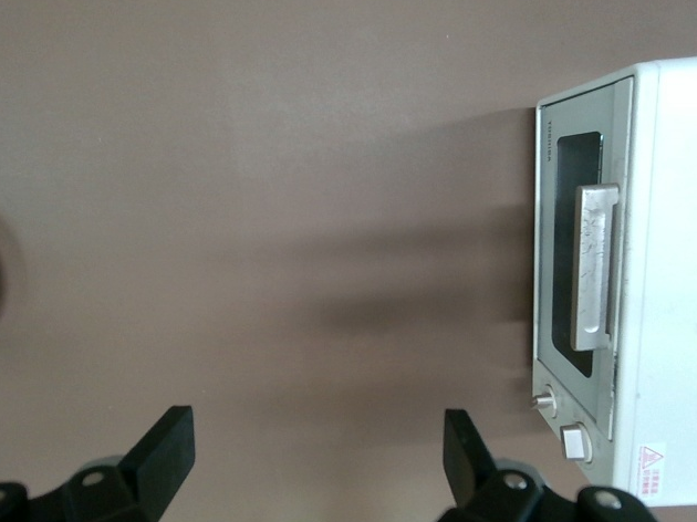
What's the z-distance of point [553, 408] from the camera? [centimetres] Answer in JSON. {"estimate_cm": 46.6}
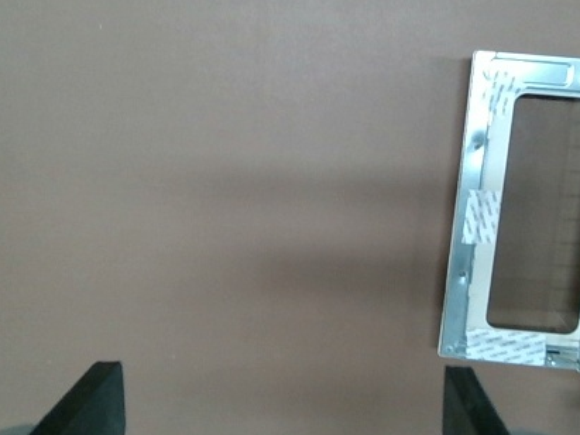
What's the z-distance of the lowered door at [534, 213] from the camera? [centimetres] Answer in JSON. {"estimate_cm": 52.3}
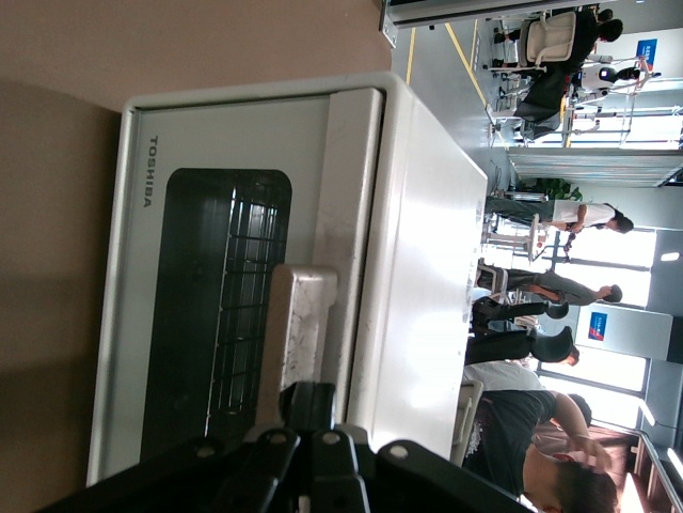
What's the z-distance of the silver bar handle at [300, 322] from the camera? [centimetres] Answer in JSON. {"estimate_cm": 15.5}
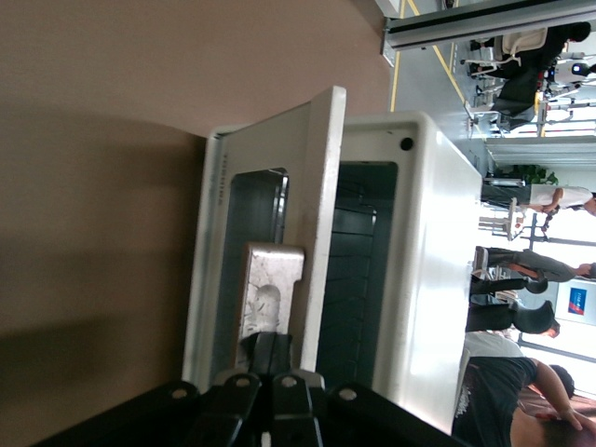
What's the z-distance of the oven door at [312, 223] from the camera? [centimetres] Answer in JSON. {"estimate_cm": 16.3}
